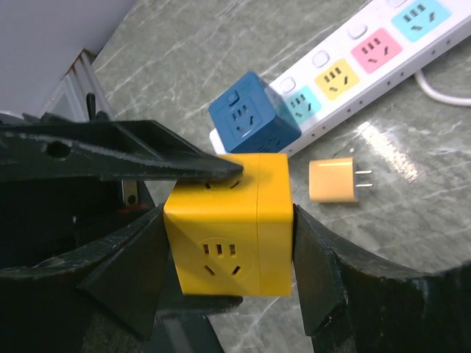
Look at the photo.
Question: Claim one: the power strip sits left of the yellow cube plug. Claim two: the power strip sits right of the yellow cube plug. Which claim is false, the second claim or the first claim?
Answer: the first claim

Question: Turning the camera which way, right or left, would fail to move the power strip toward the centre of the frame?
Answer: left

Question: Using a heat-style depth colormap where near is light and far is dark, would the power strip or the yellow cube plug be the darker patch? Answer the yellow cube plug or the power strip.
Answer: the power strip

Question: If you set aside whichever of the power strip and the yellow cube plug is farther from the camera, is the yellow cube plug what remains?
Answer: yes

